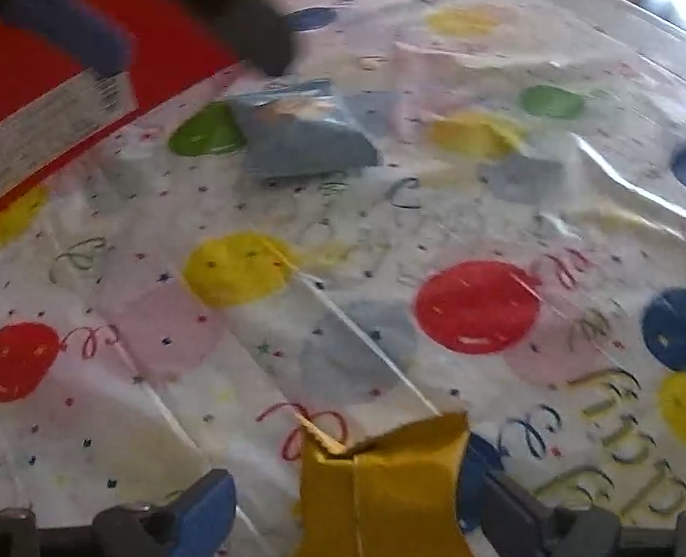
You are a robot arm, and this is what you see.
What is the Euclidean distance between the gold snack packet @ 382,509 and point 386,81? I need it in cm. Straight line: 24.5 cm.
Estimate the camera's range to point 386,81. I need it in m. Maybe 0.313 m.
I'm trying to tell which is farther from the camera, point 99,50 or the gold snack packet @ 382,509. Point 99,50.
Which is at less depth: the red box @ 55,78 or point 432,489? It's point 432,489.
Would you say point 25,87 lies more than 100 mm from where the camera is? yes
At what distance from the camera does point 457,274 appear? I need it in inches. That's 8.8 in.
